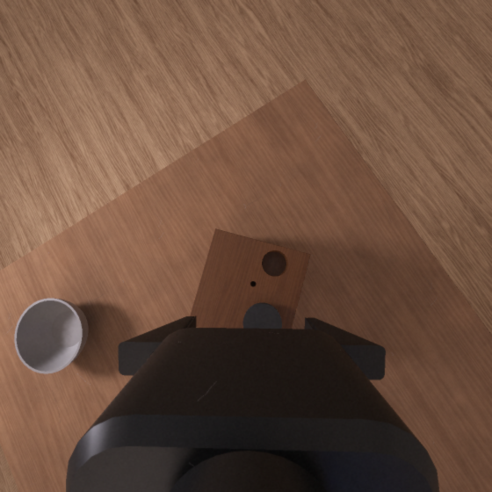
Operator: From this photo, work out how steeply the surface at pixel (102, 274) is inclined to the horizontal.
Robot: 0°.
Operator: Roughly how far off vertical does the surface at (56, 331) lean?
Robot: 90°.
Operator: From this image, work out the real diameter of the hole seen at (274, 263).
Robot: 29 mm.
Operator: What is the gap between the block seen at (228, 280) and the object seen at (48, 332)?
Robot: 161 mm.
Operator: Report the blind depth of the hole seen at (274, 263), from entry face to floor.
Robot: 19 mm.
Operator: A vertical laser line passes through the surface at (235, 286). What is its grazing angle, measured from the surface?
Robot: 90°.
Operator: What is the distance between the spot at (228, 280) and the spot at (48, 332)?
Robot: 305 mm.
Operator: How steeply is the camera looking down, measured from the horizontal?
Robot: 83°.
